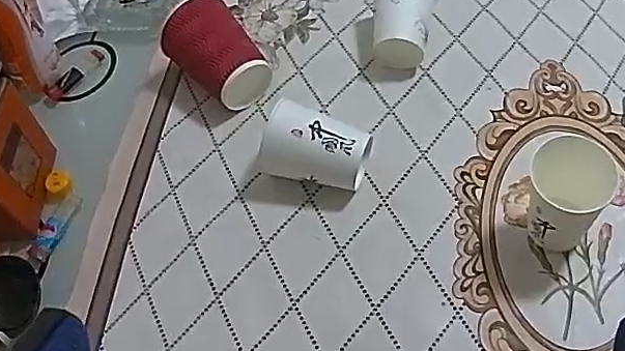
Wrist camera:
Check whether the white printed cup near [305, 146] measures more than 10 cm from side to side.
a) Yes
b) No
b)
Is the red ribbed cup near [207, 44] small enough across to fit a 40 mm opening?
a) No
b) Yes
a)
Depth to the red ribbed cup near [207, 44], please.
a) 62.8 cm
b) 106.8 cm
a)
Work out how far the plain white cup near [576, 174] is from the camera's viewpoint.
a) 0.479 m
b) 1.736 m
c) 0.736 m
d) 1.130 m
a)
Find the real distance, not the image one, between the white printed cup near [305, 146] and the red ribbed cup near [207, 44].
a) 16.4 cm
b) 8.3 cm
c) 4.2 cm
a)
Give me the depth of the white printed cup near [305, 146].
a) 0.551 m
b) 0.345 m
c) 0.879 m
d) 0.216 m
a)
